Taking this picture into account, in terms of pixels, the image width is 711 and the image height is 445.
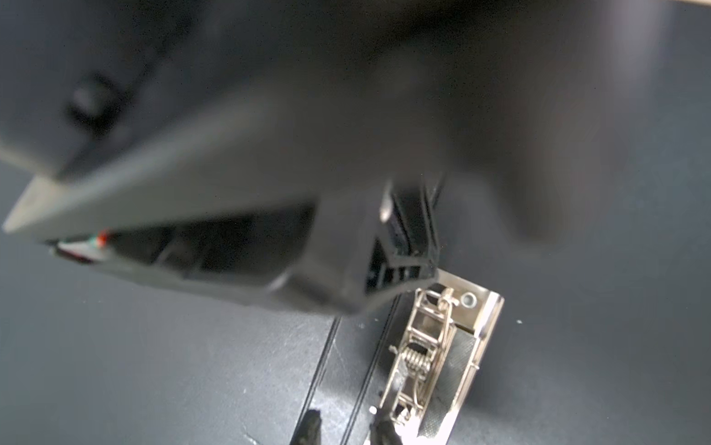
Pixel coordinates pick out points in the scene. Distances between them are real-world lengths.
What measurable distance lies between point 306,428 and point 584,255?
105 millimetres

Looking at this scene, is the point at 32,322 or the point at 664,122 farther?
the point at 32,322

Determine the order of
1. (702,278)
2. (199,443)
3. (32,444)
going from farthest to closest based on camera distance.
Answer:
(32,444)
(199,443)
(702,278)

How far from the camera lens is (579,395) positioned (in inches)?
4.36

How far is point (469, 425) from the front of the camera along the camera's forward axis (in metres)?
0.119

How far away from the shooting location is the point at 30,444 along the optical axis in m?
0.162

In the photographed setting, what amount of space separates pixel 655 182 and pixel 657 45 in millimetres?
41

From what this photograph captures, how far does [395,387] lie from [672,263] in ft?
0.337

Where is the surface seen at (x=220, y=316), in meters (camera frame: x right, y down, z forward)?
(-0.062, 0.040, 0.137)

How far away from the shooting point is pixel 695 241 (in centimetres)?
10.2

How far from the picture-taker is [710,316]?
0.102 meters

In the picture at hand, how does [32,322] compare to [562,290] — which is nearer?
[562,290]

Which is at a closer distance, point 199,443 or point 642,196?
point 642,196

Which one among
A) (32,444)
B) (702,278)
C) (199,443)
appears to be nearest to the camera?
(702,278)

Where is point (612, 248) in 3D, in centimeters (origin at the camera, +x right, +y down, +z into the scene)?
(8.7, 0.9, 10.7)

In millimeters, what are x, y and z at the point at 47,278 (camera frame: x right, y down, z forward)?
(-161, 27, 154)

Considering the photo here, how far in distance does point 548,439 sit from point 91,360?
21.1cm

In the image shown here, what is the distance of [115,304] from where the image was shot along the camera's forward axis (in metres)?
0.147

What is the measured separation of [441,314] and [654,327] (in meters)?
0.069

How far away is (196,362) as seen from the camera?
0.140 metres

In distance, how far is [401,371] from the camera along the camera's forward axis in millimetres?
121

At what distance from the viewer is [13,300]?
0.524 feet

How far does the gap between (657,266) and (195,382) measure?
0.188 metres
